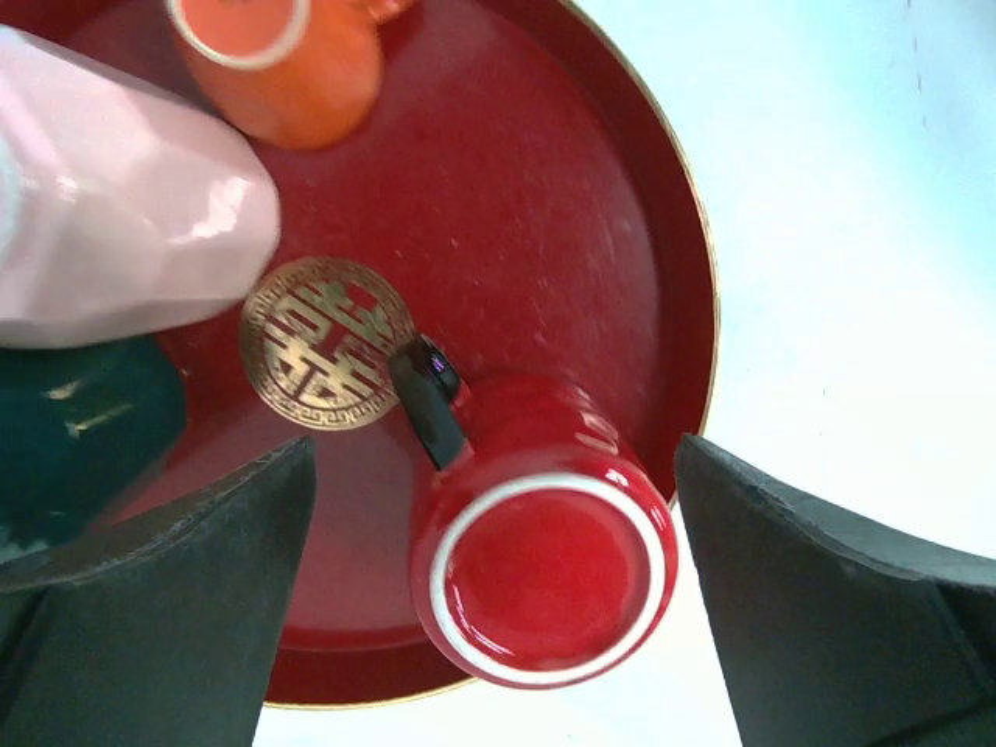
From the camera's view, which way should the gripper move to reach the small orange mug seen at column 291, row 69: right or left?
Left.
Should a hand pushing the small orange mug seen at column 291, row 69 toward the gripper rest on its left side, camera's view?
Yes.
